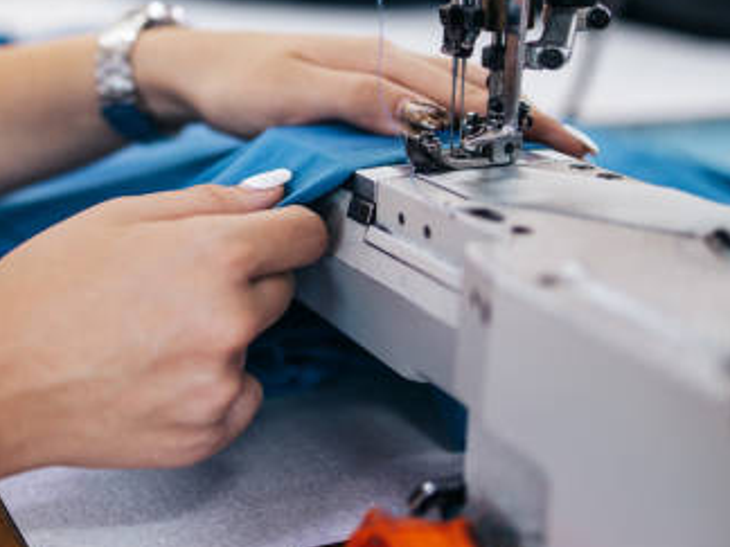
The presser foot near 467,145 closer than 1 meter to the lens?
yes
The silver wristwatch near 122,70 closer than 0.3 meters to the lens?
no
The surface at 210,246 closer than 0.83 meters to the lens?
yes
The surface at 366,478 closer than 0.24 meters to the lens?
no
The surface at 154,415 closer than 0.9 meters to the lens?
yes
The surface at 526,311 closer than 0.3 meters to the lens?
no
